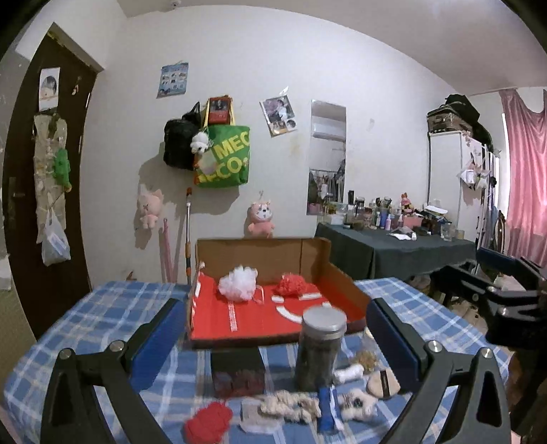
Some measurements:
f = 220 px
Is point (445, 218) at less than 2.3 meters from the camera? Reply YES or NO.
YES
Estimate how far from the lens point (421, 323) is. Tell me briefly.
0.389 meters or so.
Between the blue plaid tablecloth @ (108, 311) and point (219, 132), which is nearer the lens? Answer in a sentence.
The blue plaid tablecloth @ (108, 311) is in front.
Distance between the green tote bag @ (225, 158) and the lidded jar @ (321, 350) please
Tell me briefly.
Close to 1.147 meters.
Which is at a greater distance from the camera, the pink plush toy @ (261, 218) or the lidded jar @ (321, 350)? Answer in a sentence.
The pink plush toy is deeper.
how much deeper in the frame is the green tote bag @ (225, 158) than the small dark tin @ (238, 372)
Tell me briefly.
Looks like 0.975 meters.
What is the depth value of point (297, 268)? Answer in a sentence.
Its depth is about 0.610 meters.
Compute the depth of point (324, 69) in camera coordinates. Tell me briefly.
Approximately 1.415 meters.
